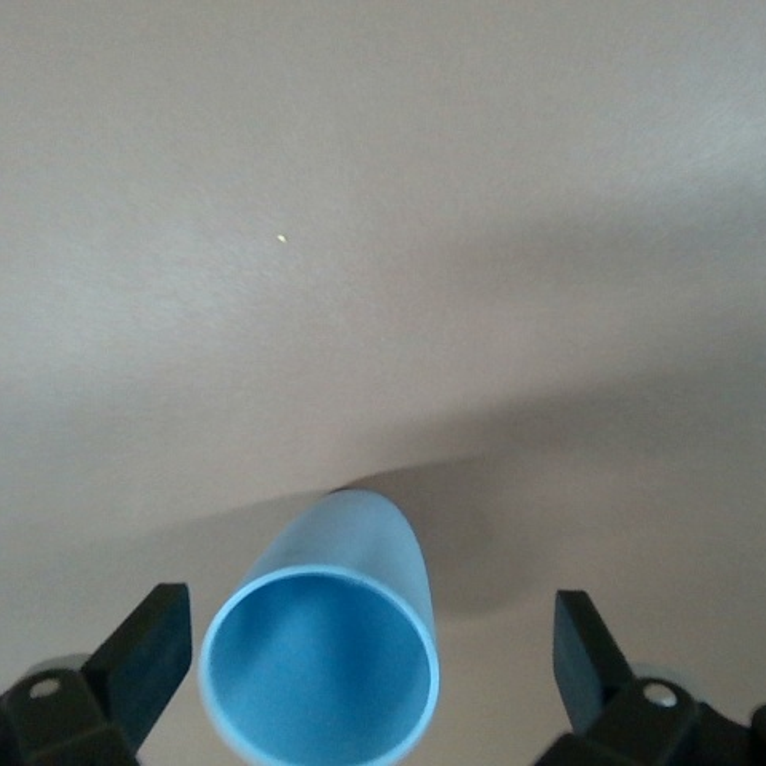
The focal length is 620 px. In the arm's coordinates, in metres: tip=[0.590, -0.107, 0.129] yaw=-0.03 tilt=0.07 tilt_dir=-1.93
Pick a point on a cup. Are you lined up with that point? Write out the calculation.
Cup: at (321, 664)
Going straight down, the gripper lands at: (383, 562)
Gap right in the picture ≈ -0.031 m
Gap up in the picture ≈ -0.068 m
Picture right, in the arm's axes = (cos(yaw), sin(yaw)) = (cos(-0.03), sin(-0.03)) = (1.000, -0.030)
Picture up, in the arm's axes = (-sin(yaw), cos(yaw)) = (0.030, 1.000)
Move = gap right * picture right + gap up * picture up = -0.031 * (1.000, -0.030) + (-0.068) * (0.030, 1.000) = (-0.033, -0.067) m
Goal = tip + move = (0.590, -0.107) + (-0.033, -0.067) = (0.557, -0.174) m
Length of the move = sqrt((-0.033)^2 + (-0.067)^2) = 0.075 m
Lined up (within 0.02 m)? 0.075 >= 0.02, so no
